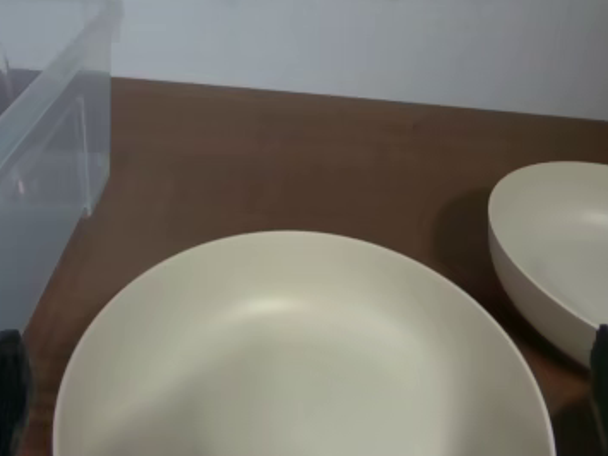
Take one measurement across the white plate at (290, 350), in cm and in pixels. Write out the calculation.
True size ~ 20.1 cm
Edges: (76, 349), (514, 349)
Size in pixels = 514 - 76 = 438 px
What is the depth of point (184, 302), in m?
0.298
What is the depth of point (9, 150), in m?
0.237
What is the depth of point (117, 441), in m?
0.250
